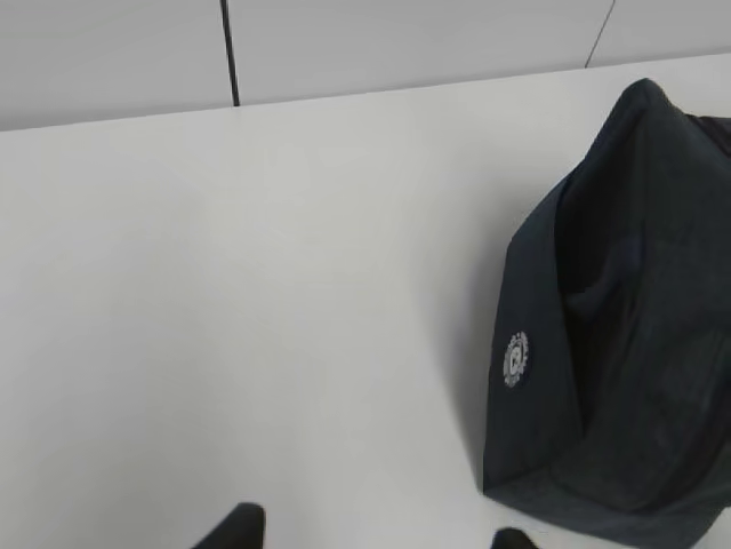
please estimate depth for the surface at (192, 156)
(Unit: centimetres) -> Roughly 52.1 centimetres from the viewpoint.
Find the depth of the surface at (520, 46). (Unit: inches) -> It's 24.9 inches away.
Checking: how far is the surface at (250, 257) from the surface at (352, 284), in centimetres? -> My estimate is 8.6 centimetres.
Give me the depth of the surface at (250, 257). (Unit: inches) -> The surface at (250, 257) sits about 18.0 inches away.
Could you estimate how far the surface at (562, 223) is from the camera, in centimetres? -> Maybe 34.9 centimetres.
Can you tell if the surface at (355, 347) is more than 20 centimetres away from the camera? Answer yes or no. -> yes
